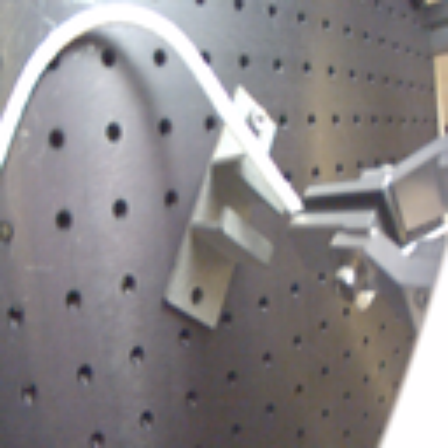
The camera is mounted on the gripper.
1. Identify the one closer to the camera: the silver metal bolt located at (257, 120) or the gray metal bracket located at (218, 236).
the gray metal bracket
